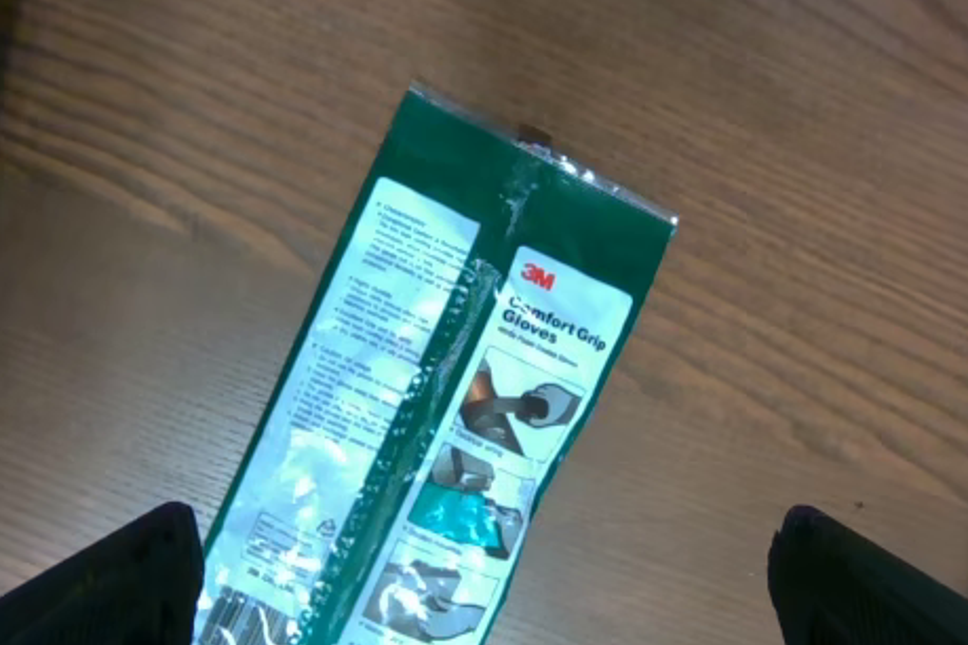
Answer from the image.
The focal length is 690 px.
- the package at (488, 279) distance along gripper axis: 20.9 centimetres
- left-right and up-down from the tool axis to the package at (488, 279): right 0.3 centimetres and down 5.3 centimetres
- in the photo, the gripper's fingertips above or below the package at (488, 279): below
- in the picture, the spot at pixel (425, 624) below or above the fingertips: below
